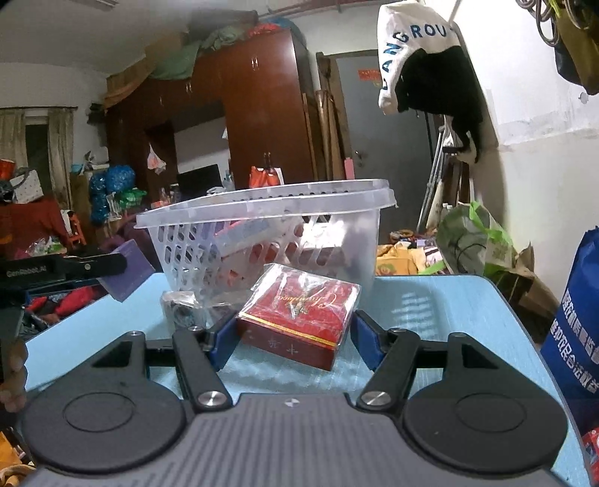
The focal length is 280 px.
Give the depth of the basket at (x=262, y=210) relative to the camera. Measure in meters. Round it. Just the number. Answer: 0.2
